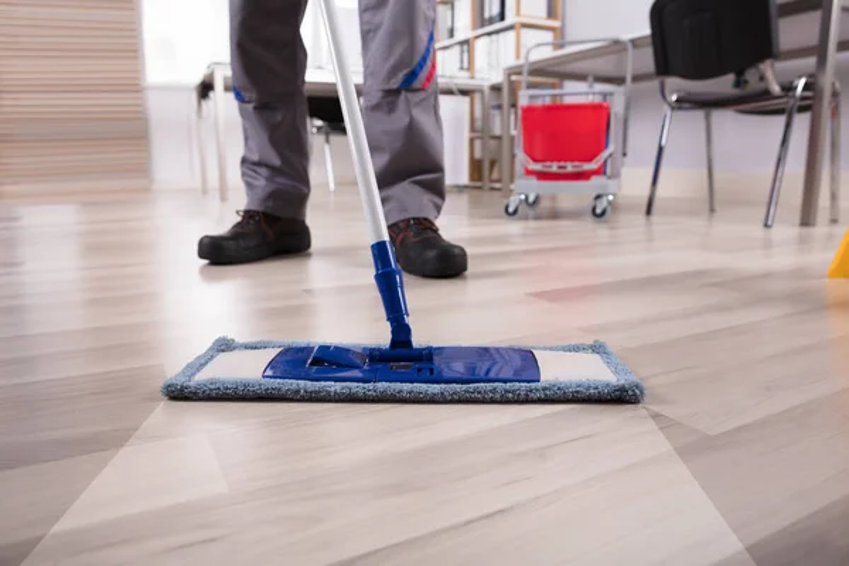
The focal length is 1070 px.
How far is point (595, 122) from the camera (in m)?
3.136
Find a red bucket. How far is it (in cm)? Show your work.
Pixel: (565, 136)
Endpoints: (522, 143), (609, 128)
Span in pixels = √((609 - 522)² + (143 - 128)²) = 88 px
True span ≈ 26.1 cm
Depth = focal length × true span / span in pixels = 1070 × 26.1 / 88 = 317.4 cm
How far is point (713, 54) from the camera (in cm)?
274.8
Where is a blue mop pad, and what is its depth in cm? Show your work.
Pixel: (399, 394)
Endpoints: (166, 381), (641, 385)
Span in pixels = √((641 - 166)² + (385 - 381)²) = 475 px
True span ≈ 48.7 cm
Depth = focal length × true span / span in pixels = 1070 × 48.7 / 475 = 109.7 cm
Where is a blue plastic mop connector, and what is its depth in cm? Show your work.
Pixel: (392, 295)
Endpoints: (381, 242), (405, 348)
Span in pixels = √((405 - 381)² + (348 - 242)²) = 109 px
True span ≈ 11.8 cm
Depth = focal length × true span / span in pixels = 1070 × 11.8 / 109 = 115.8 cm
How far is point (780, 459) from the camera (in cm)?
99.4
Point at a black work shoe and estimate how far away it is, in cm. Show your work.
Pixel: (255, 239)
Endpoints: (198, 249), (309, 229)
Span in pixels = √((309 - 198)² + (249 - 229)²) = 113 px
True span ≈ 20.3 cm
Depth = focal length × true span / span in pixels = 1070 × 20.3 / 113 = 192.2 cm
